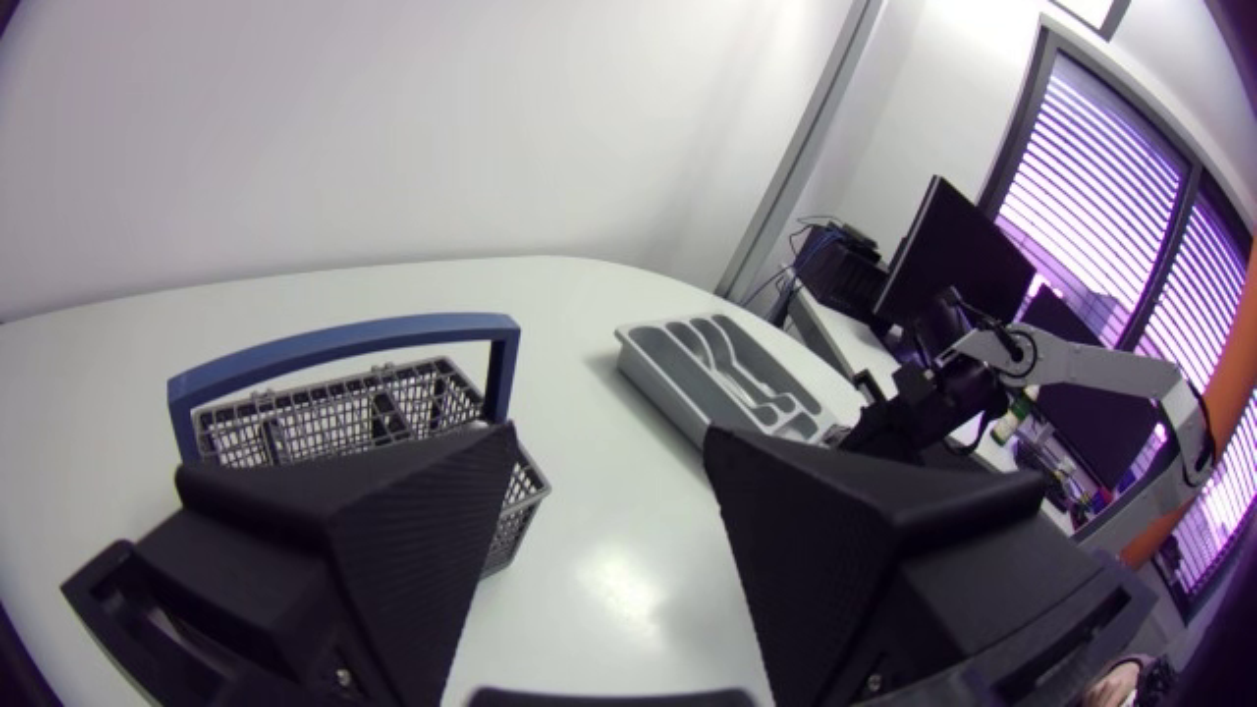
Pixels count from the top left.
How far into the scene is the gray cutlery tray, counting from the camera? 0.616 meters.
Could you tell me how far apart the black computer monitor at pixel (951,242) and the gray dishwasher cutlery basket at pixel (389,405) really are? 1.379 meters.
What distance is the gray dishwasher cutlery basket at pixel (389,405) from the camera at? 0.289 meters.
